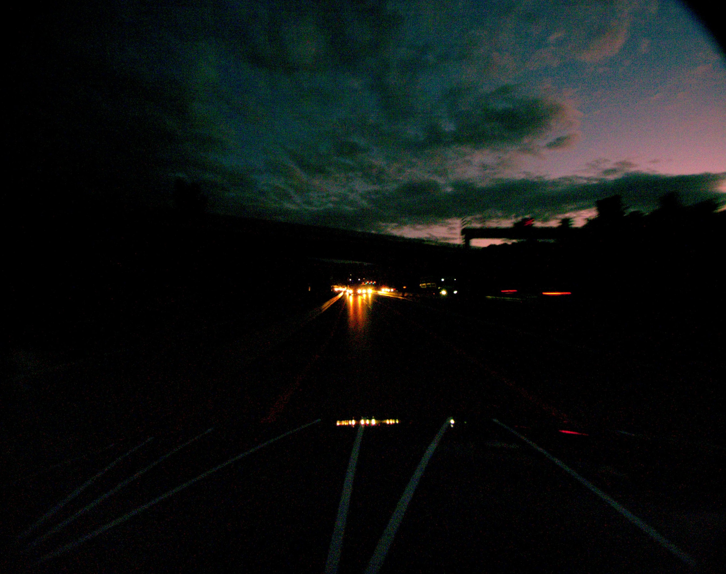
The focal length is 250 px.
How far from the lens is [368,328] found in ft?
33.8

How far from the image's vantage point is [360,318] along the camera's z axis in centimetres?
1347

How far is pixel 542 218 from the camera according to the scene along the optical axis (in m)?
22.9

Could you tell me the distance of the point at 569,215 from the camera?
23.3m

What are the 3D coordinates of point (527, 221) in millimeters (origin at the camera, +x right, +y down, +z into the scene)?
(14881, -6215, 23286)

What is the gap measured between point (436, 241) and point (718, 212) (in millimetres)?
30130

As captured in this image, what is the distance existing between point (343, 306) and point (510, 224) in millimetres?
17020

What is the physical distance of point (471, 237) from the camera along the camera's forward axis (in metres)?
23.5

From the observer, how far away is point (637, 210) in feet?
150

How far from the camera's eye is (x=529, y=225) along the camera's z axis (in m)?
23.2

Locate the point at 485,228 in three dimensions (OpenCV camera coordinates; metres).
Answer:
(11.15, -5.69, 23.50)

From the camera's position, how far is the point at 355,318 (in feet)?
44.2

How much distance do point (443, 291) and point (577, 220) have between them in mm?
22166

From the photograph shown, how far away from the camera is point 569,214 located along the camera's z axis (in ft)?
76.3

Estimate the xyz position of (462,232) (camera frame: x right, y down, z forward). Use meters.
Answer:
(9.23, -5.38, 24.09)

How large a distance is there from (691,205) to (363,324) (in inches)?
1716
